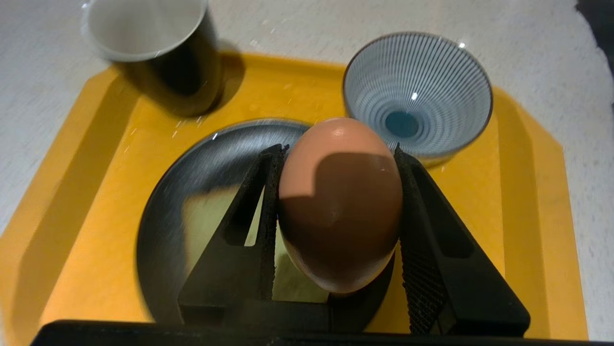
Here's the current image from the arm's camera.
**Question:** From this vantage point, how far off is the surface at (383, 112) in centimeters? Round it. Format: JSON
**Answer:** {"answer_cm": 28}

**Question:** From this vantage point, how far off is the surface at (570, 137) in centimeters? Round it. Format: JSON
**Answer:** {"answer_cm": 29}

**Question:** From this vantage point, how far off is the surface at (130, 164) in centimeters? Round it. Format: JSON
**Answer:** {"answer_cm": 28}

**Question:** From this vantage point, how far off is the surface at (88, 249) in centimeters? Round it. Format: JSON
**Answer:** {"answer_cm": 26}

**Question:** From this vantage point, how far off is the surface at (537, 299) in centimeters? Round it. Format: JSON
**Answer:** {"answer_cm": 21}

**Question:** From this vantage point, how far off is the surface at (583, 273) in centimeters? Round it. Format: JSON
**Answer:** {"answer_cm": 24}

**Question:** How far does the camera sit from the surface at (535, 206) in centimeters? Round it. Format: JSON
**Answer:** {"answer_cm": 23}

**Question:** Next, the distance between the surface at (88, 249) and the surface at (570, 137). Measure in centimeters. Round it. Format: JSON
**Answer:** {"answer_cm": 44}

